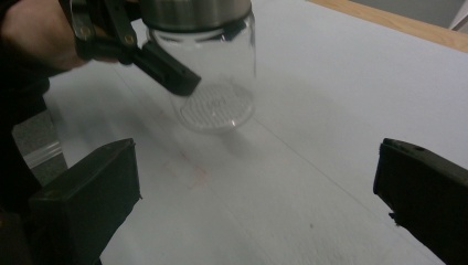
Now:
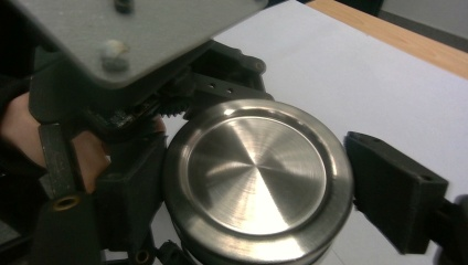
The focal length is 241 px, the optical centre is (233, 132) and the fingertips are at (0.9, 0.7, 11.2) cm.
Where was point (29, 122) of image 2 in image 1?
[33, 11]
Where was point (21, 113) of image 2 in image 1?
[20, 11]
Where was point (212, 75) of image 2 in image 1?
out of view
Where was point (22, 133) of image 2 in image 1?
[24, 25]
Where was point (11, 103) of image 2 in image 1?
[8, 11]
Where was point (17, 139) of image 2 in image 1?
[18, 33]
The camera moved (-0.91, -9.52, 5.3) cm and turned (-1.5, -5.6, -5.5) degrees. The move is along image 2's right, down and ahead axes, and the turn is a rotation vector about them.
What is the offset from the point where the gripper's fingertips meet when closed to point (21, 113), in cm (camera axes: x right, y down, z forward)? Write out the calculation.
In image 1: (20, 11)
Lens distortion: small
Without the rotation = (20, 11) rotated by (1.5, 5.6, 5.5) degrees = (68, -5)
Parallax in y = -5 − 113 = -118 px
Pixels from centre = -5 − 132 = -137 px
Depth = (focal length × move down − pixels from centre × move ahead) ÷ parallax = (241 × (-9.52) − (-137) × 5.3) ÷ (-118) = (-2294.32 − (-726.1)) ÷ (-118) = -1568.22 ÷ (-118) = 13.3 cm
Right of the camera ≈ -11.9 cm
Down from the camera ≈ -1.1 cm
Offset = (right, down, depth) − fingertips = (-11.9, -1.1, 13.3) − (0.9, 0.7, 11.2) = (-12.8, -1.8, 2.1) cm
Would closing now pinch that exact spot? no
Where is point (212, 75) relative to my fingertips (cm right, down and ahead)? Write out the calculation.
In image 1: out of view, so can't triangulate
Depth by eye ≈ 13.6 cm
Right of the camera = (x − centre x) × depth ÷ focal length = (212 − 233) × 13.6 ÷ 241 = -1.2 cm
Down from the camera = (y − centre y) × depth ÷ focal length = (75 − 132) × 13.6 ÷ 241 = -3.2 cm
Offset = (right, down, depth) − fingertips = (-1.2, -3.2, 13.6) − (0.9, 0.7, 11.2) = (-2.1, -3.9, 2.4) cm
Would closing now pinch that exact spot? no
